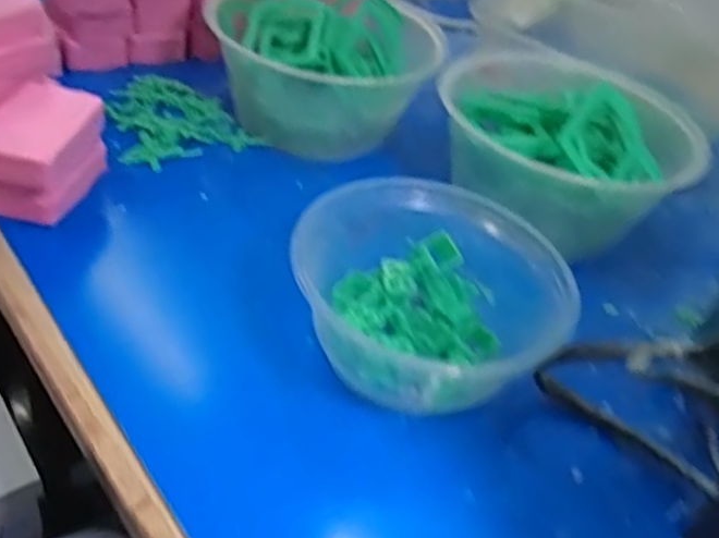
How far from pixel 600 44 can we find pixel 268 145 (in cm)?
36.8

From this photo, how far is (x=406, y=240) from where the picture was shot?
16.11 inches

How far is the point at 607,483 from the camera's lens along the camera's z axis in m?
0.35

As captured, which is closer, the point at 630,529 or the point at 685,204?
the point at 630,529

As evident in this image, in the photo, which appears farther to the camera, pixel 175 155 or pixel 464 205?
pixel 175 155

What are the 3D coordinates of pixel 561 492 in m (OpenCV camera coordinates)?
(0.091, 0.101, 0.337)

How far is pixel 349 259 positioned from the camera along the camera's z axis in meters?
0.39

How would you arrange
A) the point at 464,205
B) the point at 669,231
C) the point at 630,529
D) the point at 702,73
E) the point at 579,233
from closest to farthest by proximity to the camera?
the point at 630,529
the point at 464,205
the point at 579,233
the point at 669,231
the point at 702,73

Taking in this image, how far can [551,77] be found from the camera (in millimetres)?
518

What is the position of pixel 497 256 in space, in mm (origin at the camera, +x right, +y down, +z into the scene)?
(78, -7, 421)

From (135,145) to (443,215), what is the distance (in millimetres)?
213

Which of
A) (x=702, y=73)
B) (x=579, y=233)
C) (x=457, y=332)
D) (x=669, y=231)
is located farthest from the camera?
(x=702, y=73)

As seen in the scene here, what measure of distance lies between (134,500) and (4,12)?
28.0 centimetres

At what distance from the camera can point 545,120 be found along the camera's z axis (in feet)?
1.51

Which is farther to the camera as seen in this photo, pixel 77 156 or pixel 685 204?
pixel 685 204

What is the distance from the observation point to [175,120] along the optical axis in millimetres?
506

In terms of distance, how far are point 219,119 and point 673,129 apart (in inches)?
11.79

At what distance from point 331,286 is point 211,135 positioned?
0.18 m

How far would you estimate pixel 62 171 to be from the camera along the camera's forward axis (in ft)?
1.29

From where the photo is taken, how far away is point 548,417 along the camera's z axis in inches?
14.36

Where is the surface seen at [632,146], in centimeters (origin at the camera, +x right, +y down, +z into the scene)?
(16.6, -7.5, 44.9)

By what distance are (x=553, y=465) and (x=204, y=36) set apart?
1.414 ft

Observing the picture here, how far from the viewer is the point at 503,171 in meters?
0.45
